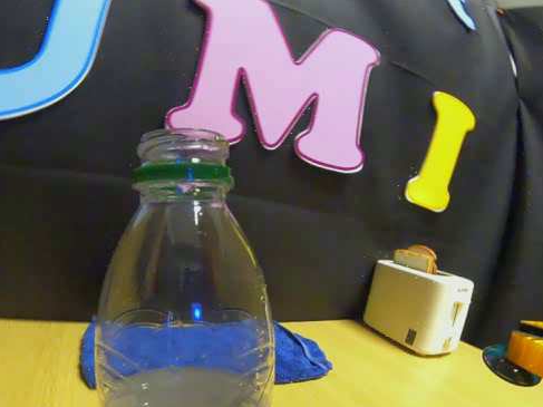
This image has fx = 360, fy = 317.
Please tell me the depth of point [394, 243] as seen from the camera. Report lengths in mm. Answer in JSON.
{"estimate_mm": 734}

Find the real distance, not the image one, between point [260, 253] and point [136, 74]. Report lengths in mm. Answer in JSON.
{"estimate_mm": 373}

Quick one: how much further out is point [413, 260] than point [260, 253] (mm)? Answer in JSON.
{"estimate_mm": 116}

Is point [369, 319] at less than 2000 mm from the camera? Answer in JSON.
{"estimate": true}

